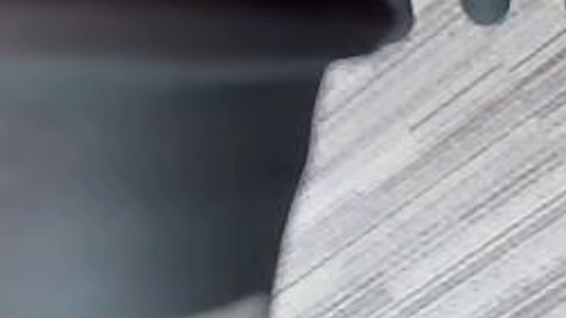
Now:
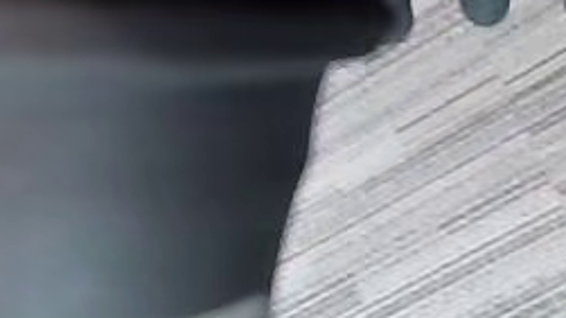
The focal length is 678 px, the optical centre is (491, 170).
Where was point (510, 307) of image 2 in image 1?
[537, 289]
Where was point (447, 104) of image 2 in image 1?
[455, 97]
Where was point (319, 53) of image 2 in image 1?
on the gripper
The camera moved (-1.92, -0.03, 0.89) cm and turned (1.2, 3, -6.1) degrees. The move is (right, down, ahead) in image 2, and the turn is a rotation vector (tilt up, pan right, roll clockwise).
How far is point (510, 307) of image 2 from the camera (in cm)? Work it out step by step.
Same point in image 1: (537, 289)
Lens distortion: small
Corrected for the turn = (537, 289) rotated by (-1.2, -3, 6.1) degrees = (488, 306)
Parallax in x = 488 - 510 = -22 px
Pixels from centre = 488 - 491 = -3 px
Depth = (focal length · move right - pixels from centre · move ahead) / parallax = (678 · (-1.92) - (-3) · 0.89) / (-22) = (-1301.76 - (-2.67)) / (-22) = -1299.09 / (-22) = 59.0 cm
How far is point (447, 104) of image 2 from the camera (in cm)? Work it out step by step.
Same point in image 1: (455, 97)
Lens distortion: small
Corrected for the turn = (455, 97) rotated by (-1.2, -3, 6.1) degrees = (427, 106)
Parallax in x = 427 - 447 = -20 px
Pixels from centre = 427 - 491 = -64 px
Depth = (focal length · move right - pixels from centre · move ahead) / parallax = (678 · (-1.92) - (-64) · 0.89) / (-20) = (-1301.76 - (-56.96)) / (-20) = -1244.8 / (-20) = 62.2 cm
